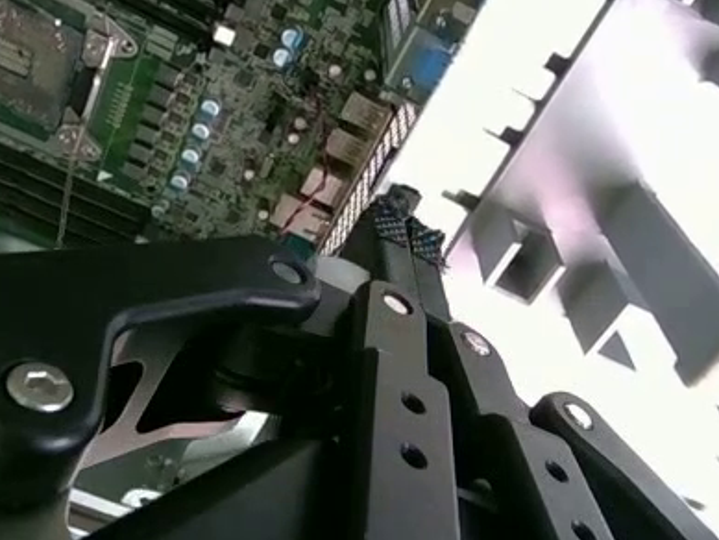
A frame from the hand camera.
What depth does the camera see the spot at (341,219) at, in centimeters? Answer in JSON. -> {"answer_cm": 32.7}
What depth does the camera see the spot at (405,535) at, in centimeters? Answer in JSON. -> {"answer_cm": 7.0}
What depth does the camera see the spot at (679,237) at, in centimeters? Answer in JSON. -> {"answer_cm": 33.0}
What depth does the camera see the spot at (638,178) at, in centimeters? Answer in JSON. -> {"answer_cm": 37.7}
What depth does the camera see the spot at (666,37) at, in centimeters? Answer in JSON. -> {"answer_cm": 34.4}
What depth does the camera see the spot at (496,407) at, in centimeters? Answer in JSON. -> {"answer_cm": 10.9}
